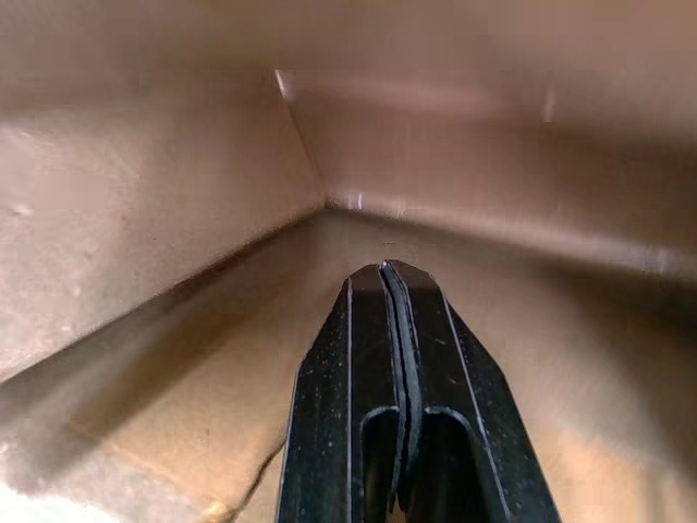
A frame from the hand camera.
Query: How much distance separates the camera from the spot at 95,440?
[A] 3.1 inches
[B] 6.1 inches
Result: A
Query: How much distance separates the camera from the spot at 169,478?
[A] 4.5 inches
[B] 1.4 inches
[C] 2.1 inches
[D] 3.1 inches
Result: D
Query: How much distance separates the camera from the spot at 573,392?
[A] 6.8 inches
[B] 25.2 inches
[C] 13.1 inches
[D] 3.5 inches
Result: D
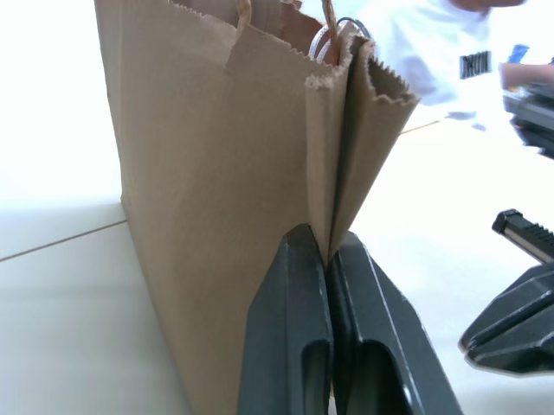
Query: How much distance separates the camera from the spot at 327,288?
[A] 2.7 inches
[B] 0.6 inches
[C] 1.3 inches
[D] 0.3 inches
Result: A
Query: How much distance separates the camera from the spot at 213,81?
[A] 1.9 inches
[B] 2.9 inches
[C] 4.3 inches
[D] 1.2 inches
Result: C
Query: How much distance separates the camera from the spot at 109,239?
[A] 22.0 inches
[B] 32.5 inches
[C] 10.1 inches
[D] 14.9 inches
Result: C
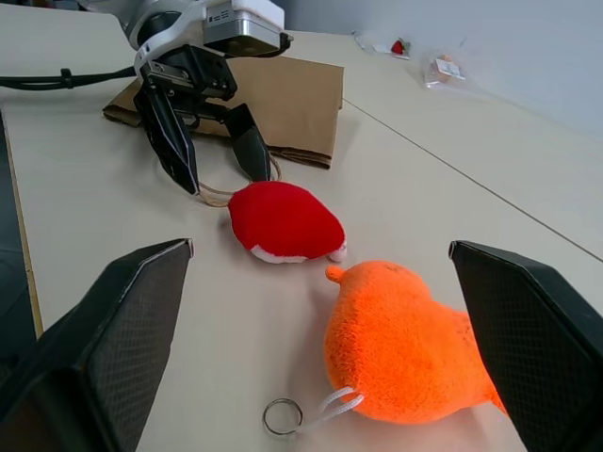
Query: How much distance separates the camera from the spot at 168,56?
[A] 5.6 inches
[B] 10.1 inches
Result: B
Query: How much distance separates the camera from the spot at 492,263?
[A] 3.2 inches
[B] 0.6 inches
[C] 1.1 inches
[D] 1.8 inches
Result: A
Query: How much distance separates the camera from the spot at 350,396?
[A] 5.6 inches
[B] 3.0 inches
Result: A
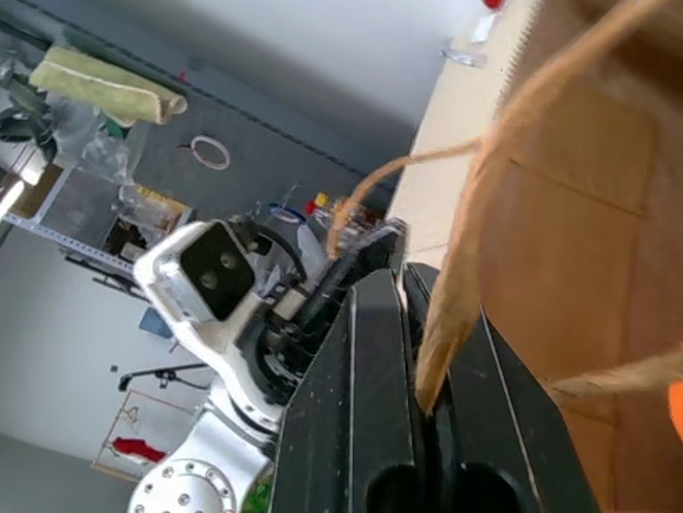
Query: How much distance separates the camera from the spot at 436,312?
[A] 2.7 inches
[B] 5.5 inches
Result: A
Query: How much distance separates the camera from the spot at 658,110?
[A] 4.2 inches
[B] 9.1 inches
[C] 2.0 inches
Result: B
Query: How much distance separates the camera from the spot at 422,287?
[A] 1.9 inches
[B] 0.8 inches
[C] 3.0 inches
[D] 1.2 inches
Result: C
